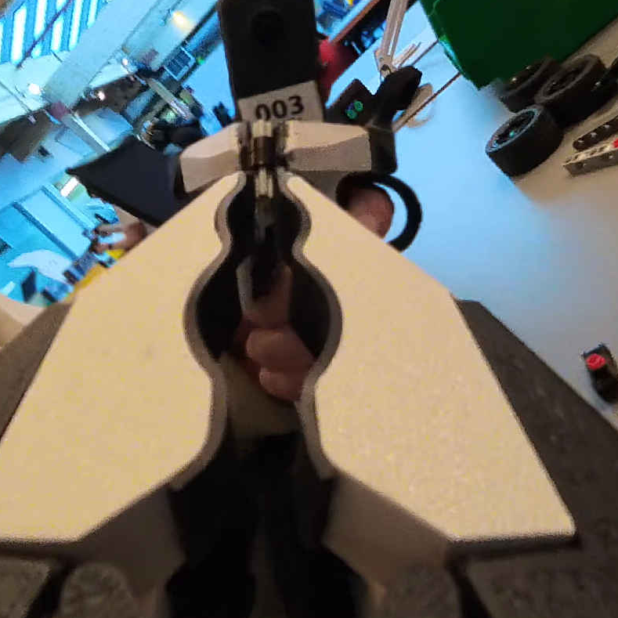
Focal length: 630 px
<question>Looking at this photo, what's the depth of the surface at [445, 79]? (Unit: inches) Return JSON.</question>
<answer>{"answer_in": 29.3}</answer>
<question>Looking at this photo, what's the depth of the surface at [76, 325]? (Unit: inches) Return JSON.</question>
<answer>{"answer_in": 3.5}</answer>
<question>Looking at this photo, what's the depth of the surface at [239, 251]? (Unit: inches) Return JSON.</question>
<answer>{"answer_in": 5.0}</answer>
